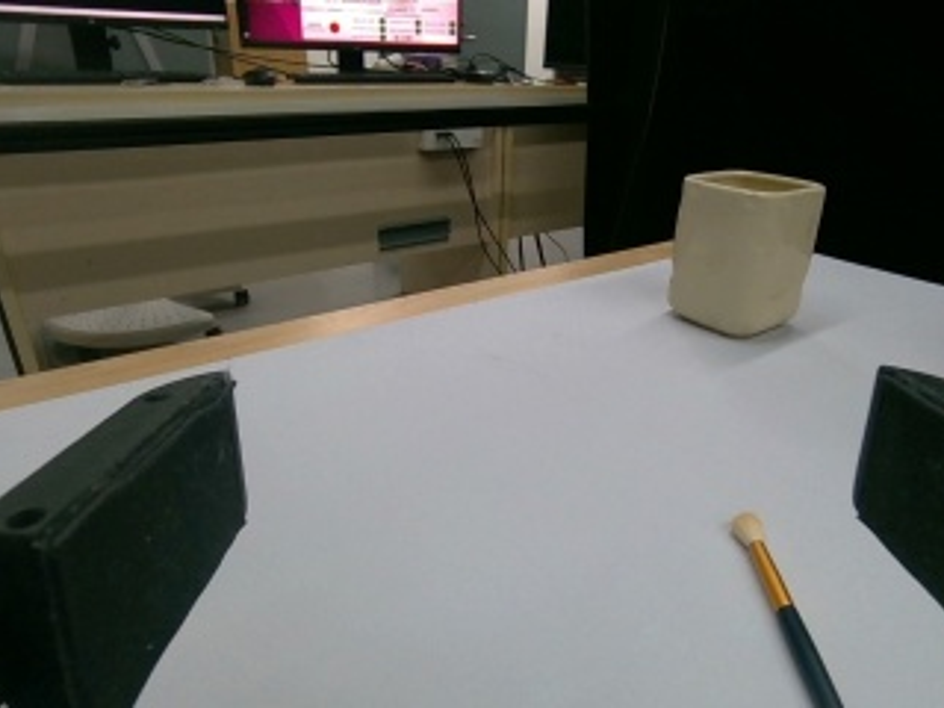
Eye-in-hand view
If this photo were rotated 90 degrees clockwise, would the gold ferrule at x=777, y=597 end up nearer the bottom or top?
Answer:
Bottom.
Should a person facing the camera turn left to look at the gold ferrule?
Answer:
Yes.
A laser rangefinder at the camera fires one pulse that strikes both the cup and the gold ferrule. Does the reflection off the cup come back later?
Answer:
Yes.
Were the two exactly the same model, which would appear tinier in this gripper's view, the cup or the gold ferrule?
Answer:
The cup.
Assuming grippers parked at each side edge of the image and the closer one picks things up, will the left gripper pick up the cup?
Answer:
No.
